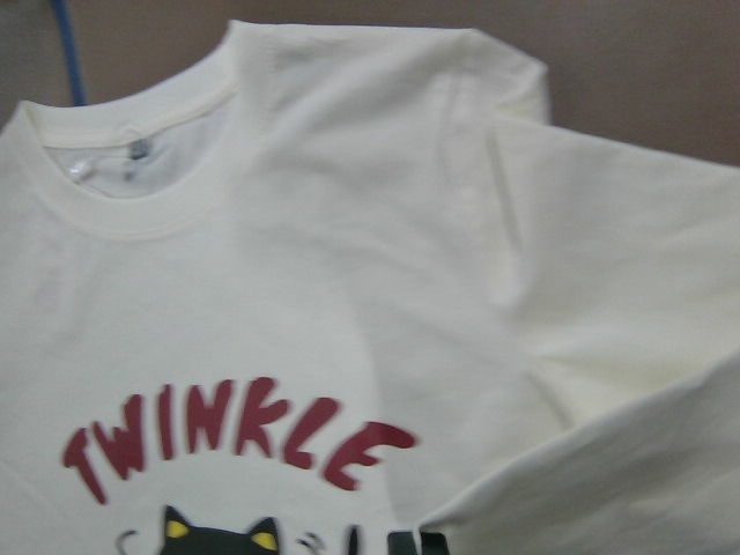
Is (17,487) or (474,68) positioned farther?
(17,487)

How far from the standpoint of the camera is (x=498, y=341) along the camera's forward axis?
0.843 feet

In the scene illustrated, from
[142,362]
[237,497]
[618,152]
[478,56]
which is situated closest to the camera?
[618,152]

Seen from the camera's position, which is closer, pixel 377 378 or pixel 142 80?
pixel 377 378

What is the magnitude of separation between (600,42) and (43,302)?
1.183 feet

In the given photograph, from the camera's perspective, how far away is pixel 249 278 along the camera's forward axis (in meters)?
0.31

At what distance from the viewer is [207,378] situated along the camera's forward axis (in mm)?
312

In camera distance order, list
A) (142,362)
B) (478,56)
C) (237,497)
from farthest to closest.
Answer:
(142,362) → (237,497) → (478,56)

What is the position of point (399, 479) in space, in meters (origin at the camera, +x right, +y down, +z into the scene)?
(0.014, 0.103, 0.270)

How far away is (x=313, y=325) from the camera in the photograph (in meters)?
0.29

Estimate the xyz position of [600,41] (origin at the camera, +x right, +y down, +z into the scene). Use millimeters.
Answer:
(108, -110, 251)

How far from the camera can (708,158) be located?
235 millimetres

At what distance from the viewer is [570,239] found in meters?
0.25

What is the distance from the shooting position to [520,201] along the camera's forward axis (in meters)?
0.25

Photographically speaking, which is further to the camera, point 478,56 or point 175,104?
point 175,104

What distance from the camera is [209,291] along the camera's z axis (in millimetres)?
316

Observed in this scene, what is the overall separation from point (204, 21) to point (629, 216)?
26.6cm

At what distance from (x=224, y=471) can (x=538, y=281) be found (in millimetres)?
201

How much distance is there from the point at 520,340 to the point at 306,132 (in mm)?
160

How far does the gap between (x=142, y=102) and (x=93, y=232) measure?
90 mm

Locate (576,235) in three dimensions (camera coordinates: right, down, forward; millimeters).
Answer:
(94, -19, 246)

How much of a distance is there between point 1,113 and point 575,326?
404mm

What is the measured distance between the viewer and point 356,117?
0.948 ft
